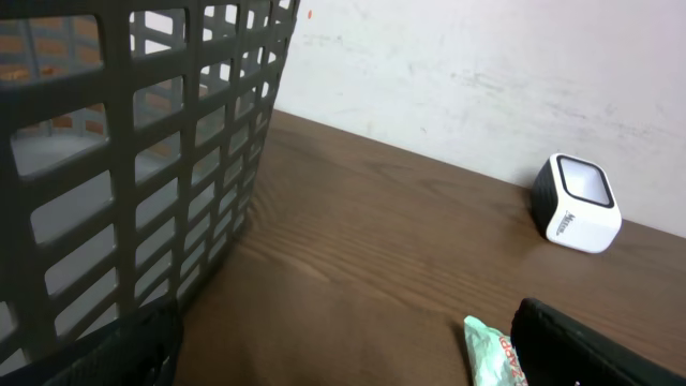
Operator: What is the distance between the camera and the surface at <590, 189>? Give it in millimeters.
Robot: 467
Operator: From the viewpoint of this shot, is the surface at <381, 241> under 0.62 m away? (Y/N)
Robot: Y
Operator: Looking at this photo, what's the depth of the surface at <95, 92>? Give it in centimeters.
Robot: 9.1
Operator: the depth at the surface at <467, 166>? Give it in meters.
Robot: 0.606
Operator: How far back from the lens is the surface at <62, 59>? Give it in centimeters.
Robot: 30.5
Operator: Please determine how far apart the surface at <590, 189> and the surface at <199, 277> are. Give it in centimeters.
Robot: 49.1
